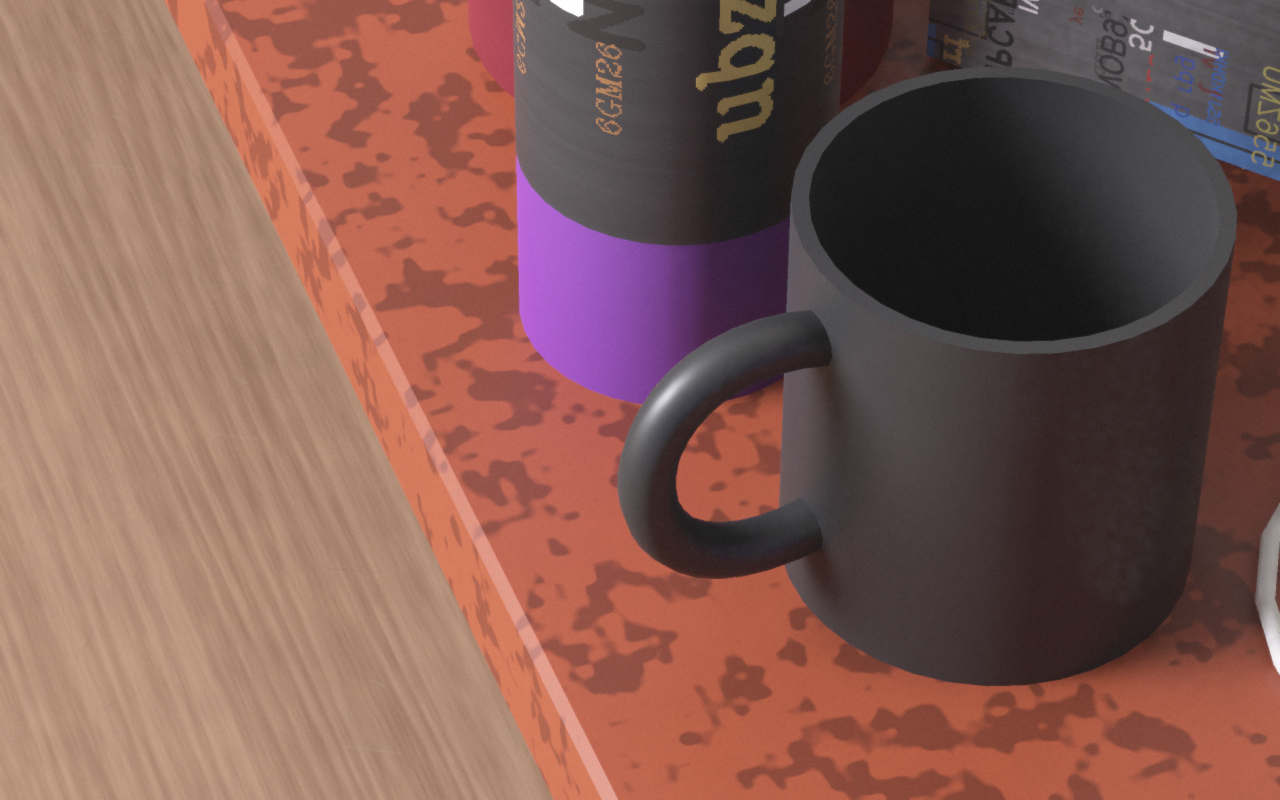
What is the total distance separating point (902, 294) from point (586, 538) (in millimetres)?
73

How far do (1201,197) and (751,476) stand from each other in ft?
0.34

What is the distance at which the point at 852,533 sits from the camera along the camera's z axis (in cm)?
70.3

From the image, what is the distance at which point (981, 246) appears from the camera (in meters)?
0.74

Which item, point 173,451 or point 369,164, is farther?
point 173,451

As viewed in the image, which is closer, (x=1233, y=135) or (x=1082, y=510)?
(x=1082, y=510)

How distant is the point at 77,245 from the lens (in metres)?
1.88

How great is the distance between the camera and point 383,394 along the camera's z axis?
0.79 metres

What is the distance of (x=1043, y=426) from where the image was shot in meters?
0.67

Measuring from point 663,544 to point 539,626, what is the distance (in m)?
0.04

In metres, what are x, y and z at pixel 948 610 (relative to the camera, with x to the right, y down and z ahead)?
(0.053, 0.036, 0.702)

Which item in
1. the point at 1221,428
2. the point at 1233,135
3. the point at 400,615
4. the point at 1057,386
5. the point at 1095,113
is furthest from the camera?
the point at 400,615

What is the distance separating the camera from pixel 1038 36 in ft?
2.70

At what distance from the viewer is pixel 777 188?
2.418 feet

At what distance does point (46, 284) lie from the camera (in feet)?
6.11

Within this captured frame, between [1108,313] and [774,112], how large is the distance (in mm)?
72

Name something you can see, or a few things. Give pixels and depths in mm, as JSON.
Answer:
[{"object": "mug", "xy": [962, 440], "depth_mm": 675}]

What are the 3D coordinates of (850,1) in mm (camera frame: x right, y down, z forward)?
(42, -80, 816)
